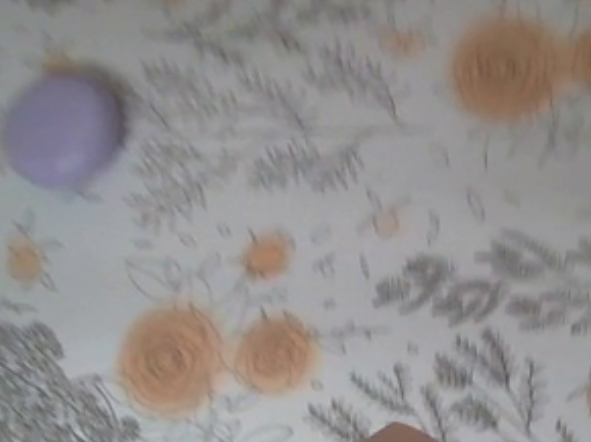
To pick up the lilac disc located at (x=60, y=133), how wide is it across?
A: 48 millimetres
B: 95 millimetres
A
